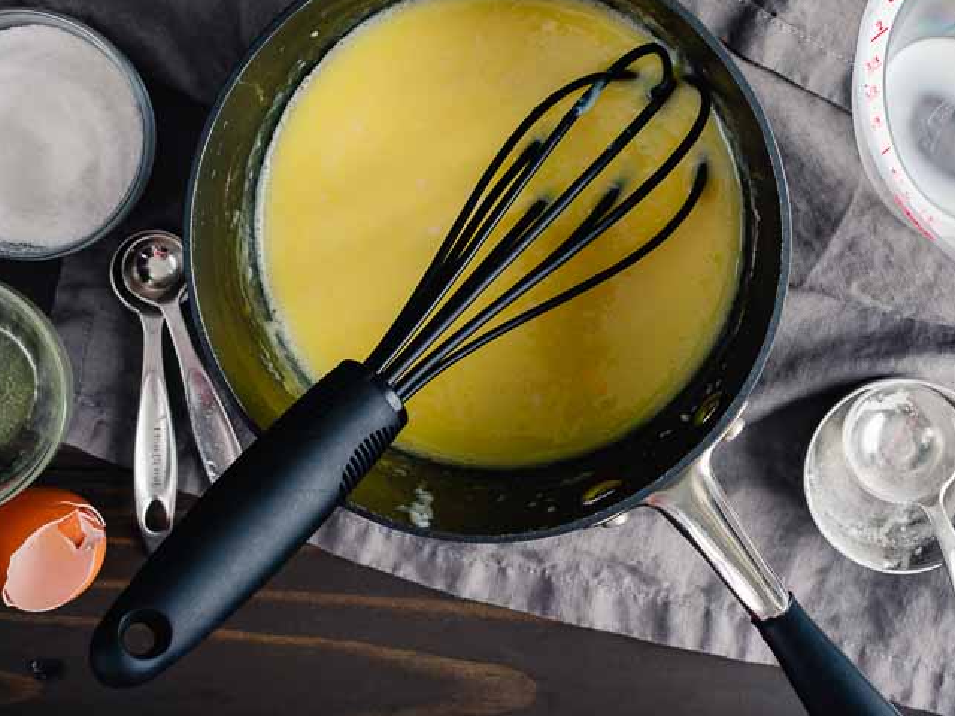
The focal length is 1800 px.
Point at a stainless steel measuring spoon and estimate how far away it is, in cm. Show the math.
Position in the image: (148, 412)
Endpoints: (133, 236), (154, 549)
Apparent size = √((154 − 133)² + (549 − 236)²) = 314 px
True size ≈ 10.9 cm
Distance = focal length × true size ÷ apparent size = 1800 × 10.9 ÷ 314 = 62.5 cm
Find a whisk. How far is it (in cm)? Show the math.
Position in the image: (387, 378)
Endpoints: (100, 677), (673, 69)
Apparent size = √((673 − 100)² + (677 − 69)²) = 835 px
True size ≈ 22.9 cm
Distance = focal length × true size ÷ apparent size = 1800 × 22.9 ÷ 835 = 49.4 cm
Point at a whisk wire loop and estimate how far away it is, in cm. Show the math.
Position in the image: (491, 206)
Endpoints: (384, 376), (676, 81)
Apparent size = √((676 − 384)² + (376 − 81)²) = 415 px
True size ≈ 12.8 cm
Distance = focal length × true size ÷ apparent size = 1800 × 12.8 ÷ 415 = 55.5 cm
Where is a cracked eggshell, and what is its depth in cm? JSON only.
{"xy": [44, 548], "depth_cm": 62.5}
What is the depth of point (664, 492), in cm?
55.1
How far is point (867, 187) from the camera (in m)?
0.62
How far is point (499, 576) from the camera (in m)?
0.64
